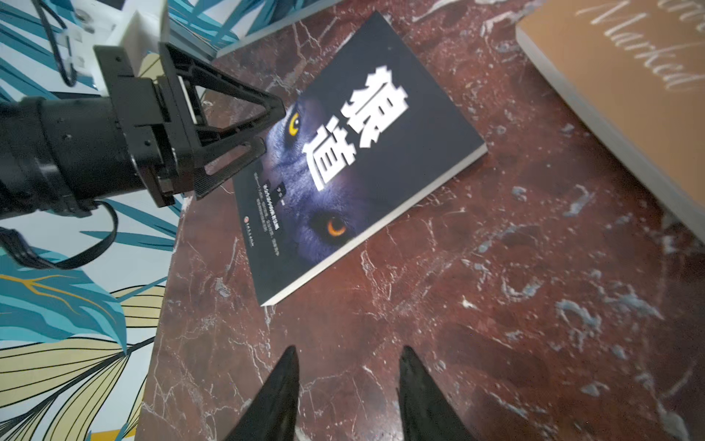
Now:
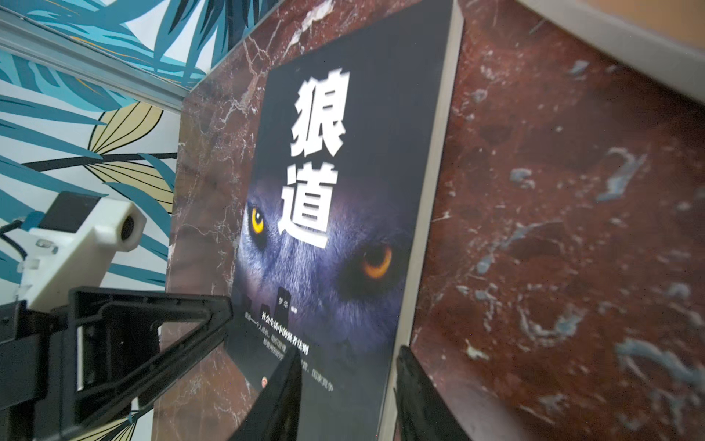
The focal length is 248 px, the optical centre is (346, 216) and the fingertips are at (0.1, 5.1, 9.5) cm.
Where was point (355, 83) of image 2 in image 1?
[408, 112]
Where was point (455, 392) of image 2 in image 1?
[448, 329]
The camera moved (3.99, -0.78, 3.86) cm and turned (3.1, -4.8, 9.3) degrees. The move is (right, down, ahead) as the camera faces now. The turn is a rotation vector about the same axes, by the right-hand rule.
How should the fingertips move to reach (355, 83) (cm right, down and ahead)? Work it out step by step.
Same point in image 1: (408, 112)
Lens distortion: small
With the camera's turn undone = (408, 112) rotated by (-3.1, 4.8, -9.3) degrees = (412, 115)
Disparity in x = 412 - 355 = 57 px
Pixels from centre = 412 - 346 = 66 px
Depth = (focal length × move right - pixels from centre × move ahead) / disparity = (248 × 3.99 - 66 × 3.86) / 57 = (989.52 - 254.76) / 57 = 734.76 / 57 = 12.9 cm
Right of the camera ≈ 0.5 cm
Down from the camera ≈ -6.4 cm
Offset = (right, down, depth) - fingertips = (0.5, -6.4, 12.9) - (0.1, 5.1, 9.5) = (0.4, -11.5, 3.4) cm
Would closing now pinch that exact spot? no
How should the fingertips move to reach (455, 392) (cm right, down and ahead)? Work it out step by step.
Same point in image 1: (448, 329)
Lens distortion: small
With the camera's turn undone = (448, 329) rotated by (-3.1, 4.8, -9.3) degrees = (496, 330)
Disparity in y = 330 - 392 = -62 px
Pixels from centre = 330 - 216 = 114 px
Depth = (focal length × move down - pixels from centre × move ahead) / disparity = (248 × (-0.78) - 114 × 3.86) / (-62) = (-193.44 - 440.04) / (-62) = -633.48 / (-62) = 10.2 cm
Right of the camera ≈ 4.5 cm
Down from the camera ≈ 6.7 cm
Offset = (right, down, depth) - fingertips = (4.5, 6.7, 10.2) - (0.1, 5.1, 9.5) = (4.4, 1.6, 0.7) cm
Would closing now pinch that exact spot? maybe
